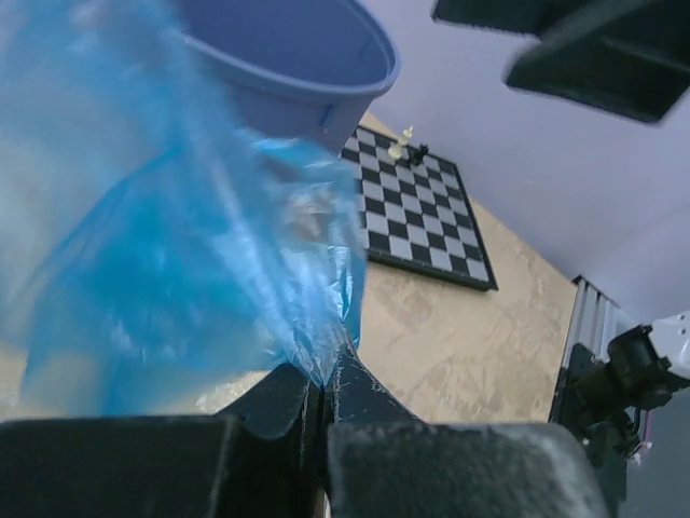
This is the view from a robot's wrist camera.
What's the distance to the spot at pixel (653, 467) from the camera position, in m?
approximately 0.595 m

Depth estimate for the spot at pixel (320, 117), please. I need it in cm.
approximately 29.6 cm

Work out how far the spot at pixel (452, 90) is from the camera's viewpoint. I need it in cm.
approximately 79.1 cm

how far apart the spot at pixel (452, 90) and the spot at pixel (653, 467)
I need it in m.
approximately 0.693 m

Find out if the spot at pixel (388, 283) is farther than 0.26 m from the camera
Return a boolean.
true

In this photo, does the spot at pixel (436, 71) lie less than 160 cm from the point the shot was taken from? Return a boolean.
true

